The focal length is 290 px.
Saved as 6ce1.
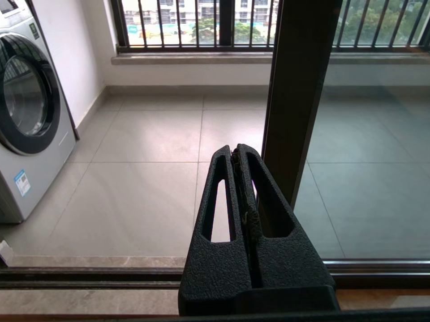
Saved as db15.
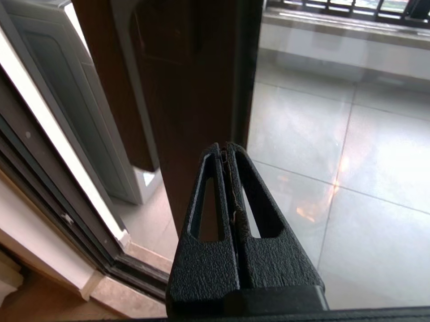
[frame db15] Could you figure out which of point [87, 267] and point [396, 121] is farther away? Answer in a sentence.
Ranking point [87, 267] and point [396, 121] by depth, the farther comes out as point [396, 121].
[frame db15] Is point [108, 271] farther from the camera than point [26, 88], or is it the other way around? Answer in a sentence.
Out of point [108, 271] and point [26, 88], the one further from the camera is point [108, 271].
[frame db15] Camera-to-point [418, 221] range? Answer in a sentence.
As far as I can tell, point [418, 221] is 1.22 meters from the camera.
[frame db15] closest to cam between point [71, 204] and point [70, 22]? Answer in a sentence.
Of point [71, 204] and point [70, 22], the camera is closer to point [70, 22].
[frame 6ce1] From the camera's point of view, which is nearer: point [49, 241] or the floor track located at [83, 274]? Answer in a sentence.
For point [49, 241] versus the floor track located at [83, 274], closer to the camera is the floor track located at [83, 274].
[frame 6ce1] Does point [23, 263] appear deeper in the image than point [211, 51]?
No.
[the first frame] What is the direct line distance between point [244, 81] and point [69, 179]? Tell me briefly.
Between point [244, 81] and point [69, 179], the distance is 1.39 meters.
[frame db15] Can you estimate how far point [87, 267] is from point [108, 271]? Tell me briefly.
The distance separating point [108, 271] and point [87, 267] is roughly 0.09 meters.
